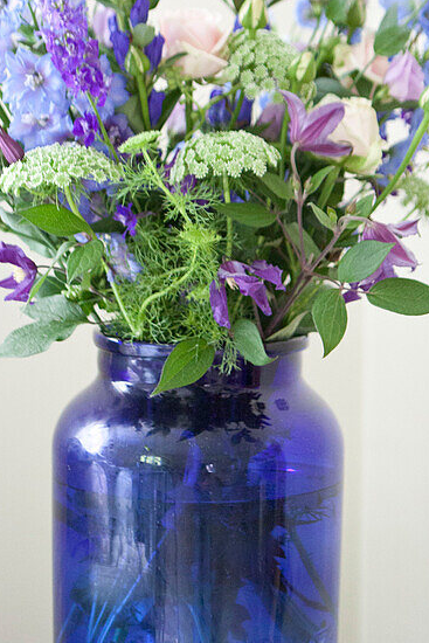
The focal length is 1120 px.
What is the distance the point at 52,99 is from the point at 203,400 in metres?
0.22

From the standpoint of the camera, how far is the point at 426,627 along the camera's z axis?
55.6 inches

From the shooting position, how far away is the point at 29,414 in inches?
56.3

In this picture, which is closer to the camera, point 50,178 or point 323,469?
point 50,178

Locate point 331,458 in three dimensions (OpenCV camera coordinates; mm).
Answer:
(82, 96, 788)

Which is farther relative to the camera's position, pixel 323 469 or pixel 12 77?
pixel 323 469

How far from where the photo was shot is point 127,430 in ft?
2.48

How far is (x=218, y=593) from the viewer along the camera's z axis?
743 millimetres

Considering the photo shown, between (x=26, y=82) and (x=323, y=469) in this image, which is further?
(x=323, y=469)

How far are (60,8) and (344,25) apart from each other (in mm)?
214

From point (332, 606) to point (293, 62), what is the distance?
378 millimetres

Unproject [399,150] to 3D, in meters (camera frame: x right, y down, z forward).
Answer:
(0.13, -0.12, 0.77)

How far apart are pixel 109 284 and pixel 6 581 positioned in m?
0.78

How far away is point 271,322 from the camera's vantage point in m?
0.75

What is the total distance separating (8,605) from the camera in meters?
1.43

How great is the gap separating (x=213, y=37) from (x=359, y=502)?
3.21 feet

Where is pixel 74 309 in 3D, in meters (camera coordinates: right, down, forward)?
(-0.09, -0.01, 0.76)

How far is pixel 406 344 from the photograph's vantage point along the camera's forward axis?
148cm

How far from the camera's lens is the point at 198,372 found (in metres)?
0.68

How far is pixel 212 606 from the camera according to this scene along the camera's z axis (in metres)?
0.74

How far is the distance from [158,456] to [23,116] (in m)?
0.24
